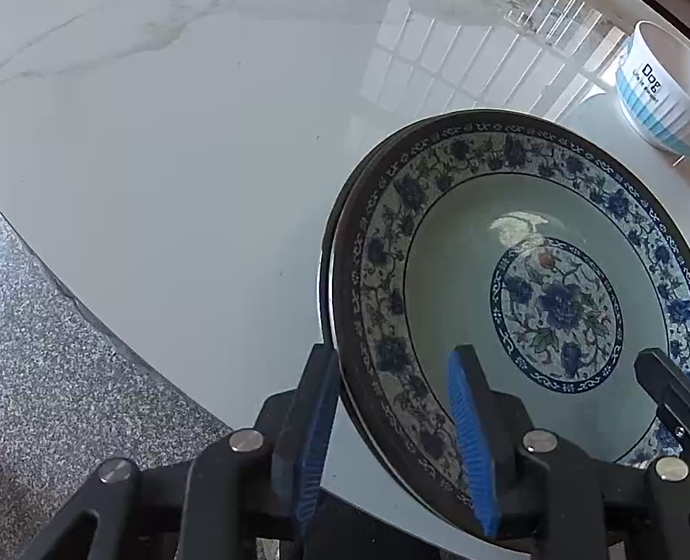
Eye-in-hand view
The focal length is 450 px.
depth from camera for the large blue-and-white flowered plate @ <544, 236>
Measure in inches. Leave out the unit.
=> 7.3
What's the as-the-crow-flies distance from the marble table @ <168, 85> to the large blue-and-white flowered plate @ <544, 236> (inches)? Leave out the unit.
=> 7.6
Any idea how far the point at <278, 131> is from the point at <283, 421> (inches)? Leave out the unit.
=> 5.6
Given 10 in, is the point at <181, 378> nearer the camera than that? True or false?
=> True
